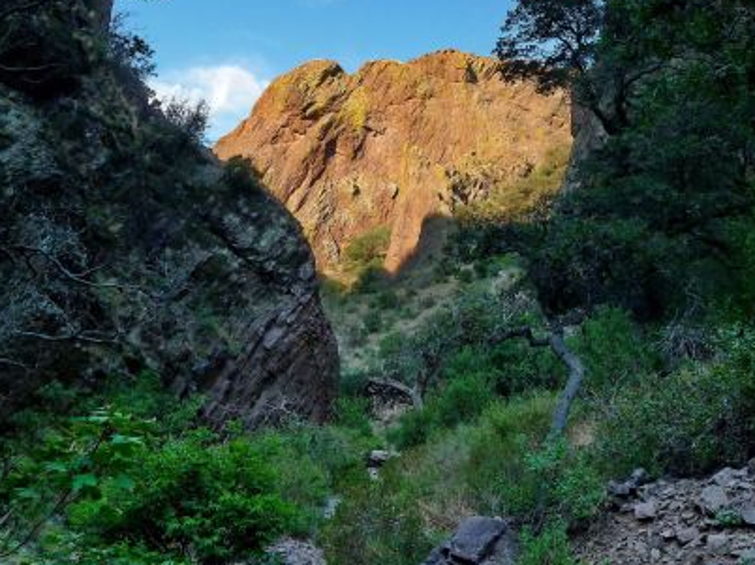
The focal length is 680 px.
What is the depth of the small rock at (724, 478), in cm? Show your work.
Edge pixels: (711, 476), (740, 476)
Real span ≈ 23.4 cm
Span in the image = 740 - 711 = 29 px
Distance = focal length * real span / span in the image = 680 * 23.4 / 29 = 548.7 cm
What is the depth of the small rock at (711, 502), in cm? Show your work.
Edge pixels: (696, 505), (726, 490)
Real span ≈ 25.6 cm
Span in the image = sqrt((726 - 696)^2 + (505 - 490)^2) = 34 px
Distance = focal length * real span / span in the image = 680 * 25.6 / 34 = 512.0 cm
